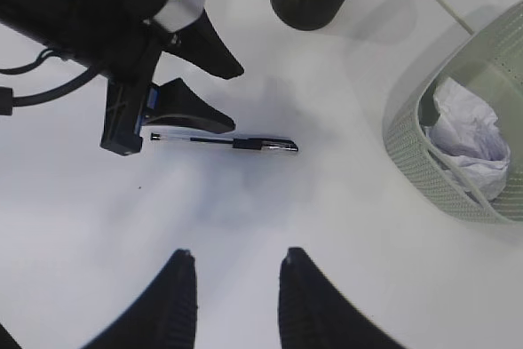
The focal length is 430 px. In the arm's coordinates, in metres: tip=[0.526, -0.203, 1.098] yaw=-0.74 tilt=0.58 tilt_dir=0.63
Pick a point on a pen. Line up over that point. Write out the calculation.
Pen: at (255, 144)
Where the gripper would land: (190, 238)
Offset right in the picture ≈ 0.066 m
Offset up in the picture ≈ 0.095 m
Picture right, in the arm's axes = (cos(yaw), sin(yaw)) = (cos(-0.74), sin(-0.74)) = (0.738, -0.674)
Picture up, in the arm's axes = (-sin(yaw), cos(yaw)) = (0.674, 0.738)
Move = offset right · picture right + offset up · picture up = 0.066 · (0.738, -0.674) + 0.095 · (0.674, 0.738) = (0.113, 0.026) m
New position = tip + move = (0.526, -0.203) + (0.113, 0.026) = (0.639, -0.177) m
Distance to move = √(0.113² + 0.026²) = 0.116 m
Lined up before the move (within 0.02 m)? 0.116 ≥ 0.02, so no
